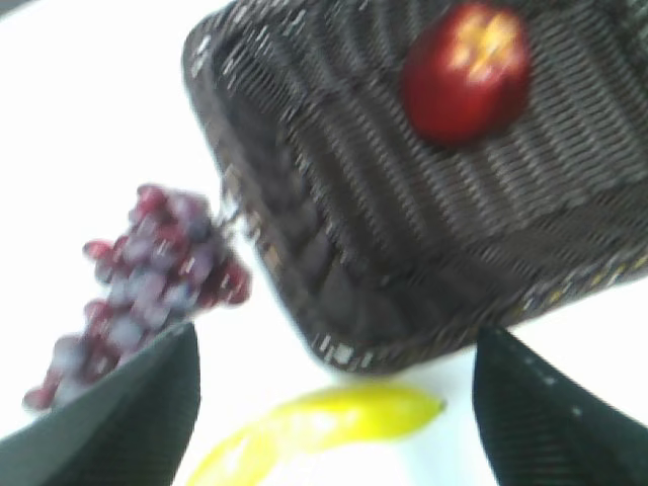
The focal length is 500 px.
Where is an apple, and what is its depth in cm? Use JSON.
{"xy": [466, 73], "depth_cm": 28.3}
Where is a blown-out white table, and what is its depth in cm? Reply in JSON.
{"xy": [91, 123], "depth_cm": 30.8}
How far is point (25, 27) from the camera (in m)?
0.306
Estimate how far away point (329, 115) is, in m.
0.316
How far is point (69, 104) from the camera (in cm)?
30.9
